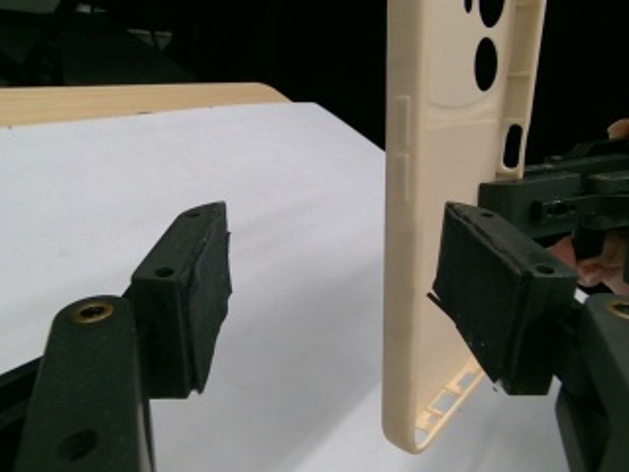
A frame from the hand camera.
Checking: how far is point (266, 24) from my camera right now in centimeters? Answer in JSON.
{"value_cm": 132.3}
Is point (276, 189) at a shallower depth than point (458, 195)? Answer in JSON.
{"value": false}
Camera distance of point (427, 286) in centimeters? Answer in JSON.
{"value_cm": 14.1}
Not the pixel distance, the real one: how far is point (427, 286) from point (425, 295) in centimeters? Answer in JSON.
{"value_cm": 0.3}
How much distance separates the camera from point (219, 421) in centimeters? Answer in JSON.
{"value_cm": 22.1}
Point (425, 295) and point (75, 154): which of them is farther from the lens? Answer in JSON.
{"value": "point (75, 154)"}
